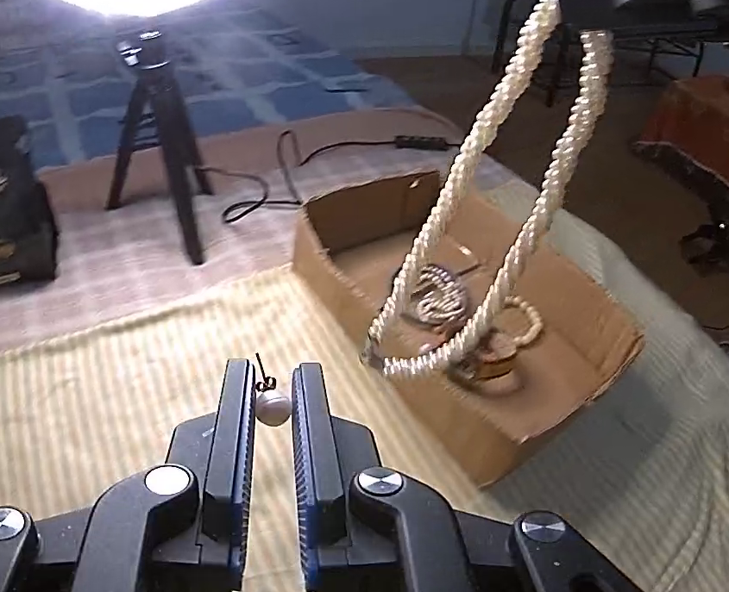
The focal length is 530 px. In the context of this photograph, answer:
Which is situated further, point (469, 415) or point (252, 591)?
point (469, 415)

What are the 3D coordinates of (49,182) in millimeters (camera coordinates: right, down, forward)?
(-347, -123, 507)

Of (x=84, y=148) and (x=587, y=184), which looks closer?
(x=84, y=148)

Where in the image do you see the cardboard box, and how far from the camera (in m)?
[543,386], 0.398 m

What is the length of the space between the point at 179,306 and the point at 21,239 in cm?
14.5

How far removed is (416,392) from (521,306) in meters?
0.159

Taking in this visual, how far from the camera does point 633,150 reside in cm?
170.3

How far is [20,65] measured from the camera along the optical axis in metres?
0.800

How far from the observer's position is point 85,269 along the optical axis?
423 millimetres

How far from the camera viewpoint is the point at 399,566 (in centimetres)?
7.0

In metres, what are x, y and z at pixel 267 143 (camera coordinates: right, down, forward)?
(-0.117, -0.189, 0.634)

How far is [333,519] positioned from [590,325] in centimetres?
39.0

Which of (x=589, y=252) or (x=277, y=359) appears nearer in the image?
(x=277, y=359)

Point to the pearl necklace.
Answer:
(474, 216)

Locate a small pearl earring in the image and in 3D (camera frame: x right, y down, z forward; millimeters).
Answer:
(273, 406), at (-21, 26, 121)

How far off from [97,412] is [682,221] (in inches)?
62.24

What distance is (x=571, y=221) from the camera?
0.580 metres

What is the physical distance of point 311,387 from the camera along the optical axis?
4.42 inches

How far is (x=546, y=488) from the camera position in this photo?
1.116 feet

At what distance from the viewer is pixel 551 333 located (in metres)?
0.443
